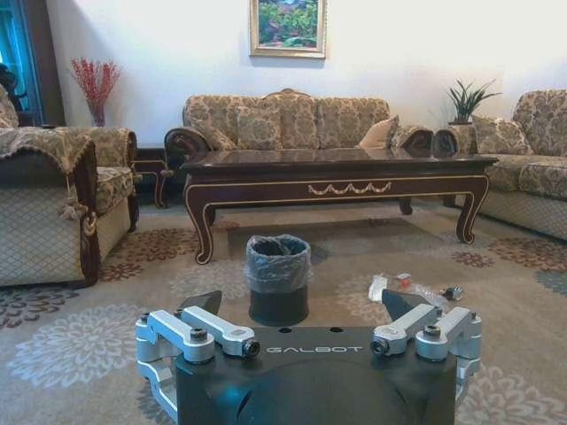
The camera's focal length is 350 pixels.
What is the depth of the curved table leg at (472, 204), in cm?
206.8
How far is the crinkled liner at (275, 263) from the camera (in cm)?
122.2
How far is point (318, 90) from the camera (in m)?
3.730
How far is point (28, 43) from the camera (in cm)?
280.7
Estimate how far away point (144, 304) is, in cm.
138.9
